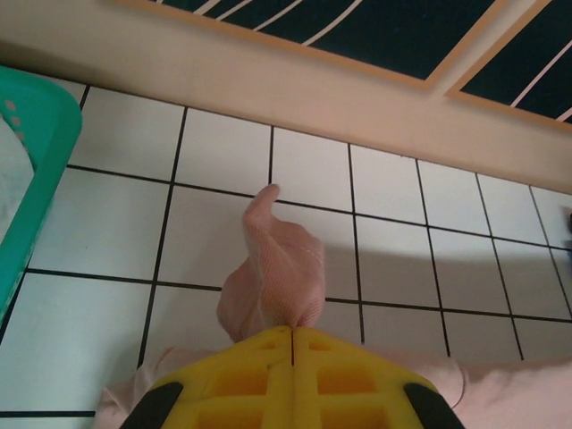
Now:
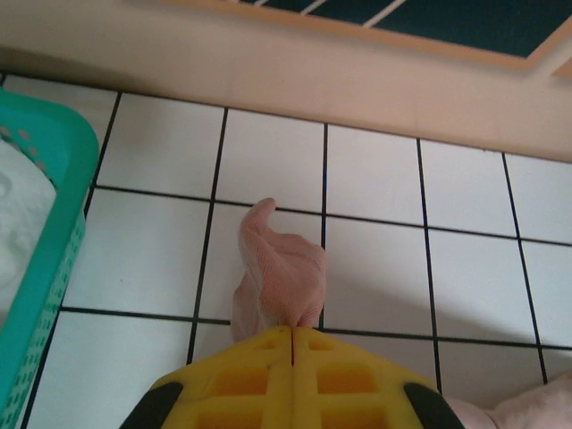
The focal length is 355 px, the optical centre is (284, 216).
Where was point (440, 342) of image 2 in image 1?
[364, 305]
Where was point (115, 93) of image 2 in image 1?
[84, 86]
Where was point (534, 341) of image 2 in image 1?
[437, 306]
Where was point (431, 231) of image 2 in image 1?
[358, 217]
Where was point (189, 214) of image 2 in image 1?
[150, 193]
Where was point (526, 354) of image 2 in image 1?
[433, 315]
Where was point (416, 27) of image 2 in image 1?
[343, 49]
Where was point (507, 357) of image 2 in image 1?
[417, 318]
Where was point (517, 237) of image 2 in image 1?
[426, 225]
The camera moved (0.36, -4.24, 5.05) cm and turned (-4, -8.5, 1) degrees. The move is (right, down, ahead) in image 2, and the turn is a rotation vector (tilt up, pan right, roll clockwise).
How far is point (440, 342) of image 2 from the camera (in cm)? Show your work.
Match in image 1: (364, 305)
Lens distortion: small
Corrected for the turn = (364, 305) rotated by (4, 8.5, -1) degrees = (421, 281)
Disparity in y = 281 - 342 = -61 px
Pixels from centre = 281 - 216 = 65 px
Depth = (focal length * move down - pixels from centre * move ahead) / disparity = (355 * (-4.24) - 65 * 5.05) / (-61) = (-1505.2 - 328.25) / (-61) = -1833.45 / (-61) = 30.1 cm
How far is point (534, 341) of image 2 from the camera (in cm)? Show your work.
Match in image 1: (437, 306)
Lens distortion: small
Corrected for the turn = (437, 306) rotated by (4, 8.5, -1) degrees = (503, 283)
Disparity in y = 283 - 341 = -58 px
Pixels from centre = 283 - 216 = 67 px
Depth = (focal length * move down - pixels from centre * move ahead) / disparity = (355 * (-4.24) - 67 * 5.05) / (-58) = (-1505.2 - 338.35) / (-58) = -1843.55 / (-58) = 31.8 cm
